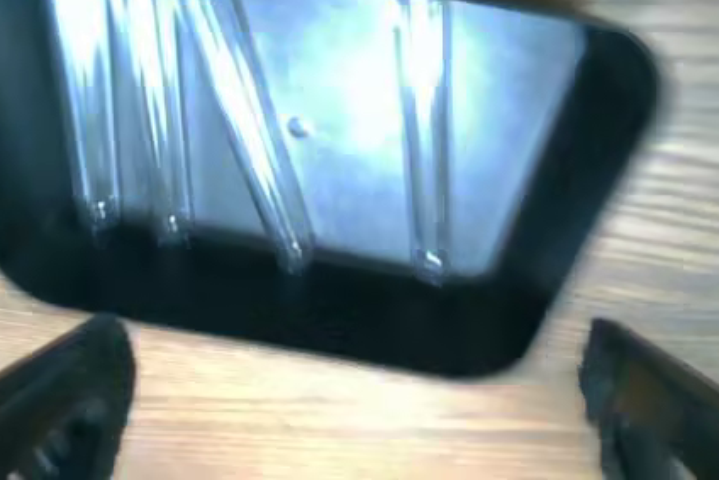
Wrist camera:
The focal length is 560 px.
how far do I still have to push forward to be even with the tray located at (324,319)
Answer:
0.083 m
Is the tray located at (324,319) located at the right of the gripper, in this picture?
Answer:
No
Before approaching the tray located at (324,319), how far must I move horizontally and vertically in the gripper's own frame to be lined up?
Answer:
0.013 m left and 0.069 m down
